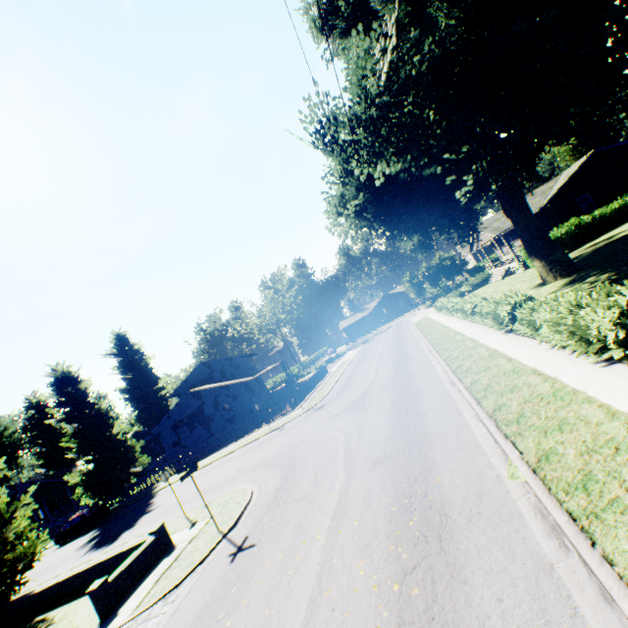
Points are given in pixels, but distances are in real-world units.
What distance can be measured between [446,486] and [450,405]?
4.21 m

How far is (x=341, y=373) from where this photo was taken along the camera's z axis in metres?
32.9

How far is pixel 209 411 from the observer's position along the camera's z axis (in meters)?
35.0

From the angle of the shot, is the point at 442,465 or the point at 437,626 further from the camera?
the point at 442,465

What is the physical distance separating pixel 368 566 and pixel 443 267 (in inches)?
2089

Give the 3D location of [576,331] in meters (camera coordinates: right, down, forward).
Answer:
(6.99, 0.46, 8.36)

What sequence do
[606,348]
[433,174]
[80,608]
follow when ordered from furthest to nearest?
[433,174] → [80,608] → [606,348]

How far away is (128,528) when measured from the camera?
19.4 metres

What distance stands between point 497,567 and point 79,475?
38980 millimetres

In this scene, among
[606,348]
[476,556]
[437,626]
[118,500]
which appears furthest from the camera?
[118,500]

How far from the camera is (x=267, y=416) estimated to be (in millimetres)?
27703

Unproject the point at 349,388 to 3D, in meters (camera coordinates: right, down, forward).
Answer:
(2.63, 5.45, 23.09)

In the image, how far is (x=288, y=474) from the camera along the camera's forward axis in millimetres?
12602

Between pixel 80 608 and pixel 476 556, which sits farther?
pixel 80 608

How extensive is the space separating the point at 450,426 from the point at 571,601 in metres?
5.60

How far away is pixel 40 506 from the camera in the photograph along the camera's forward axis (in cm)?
4956

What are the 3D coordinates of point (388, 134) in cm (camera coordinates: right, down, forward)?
(329, -795, 1394)

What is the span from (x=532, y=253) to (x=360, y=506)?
769 inches

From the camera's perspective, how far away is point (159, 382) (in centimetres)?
6016

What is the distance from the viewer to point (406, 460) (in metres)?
8.56

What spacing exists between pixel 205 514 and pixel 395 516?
10.1 meters

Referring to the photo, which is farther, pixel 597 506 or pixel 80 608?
pixel 80 608

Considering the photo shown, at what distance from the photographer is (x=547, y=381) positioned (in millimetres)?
8250
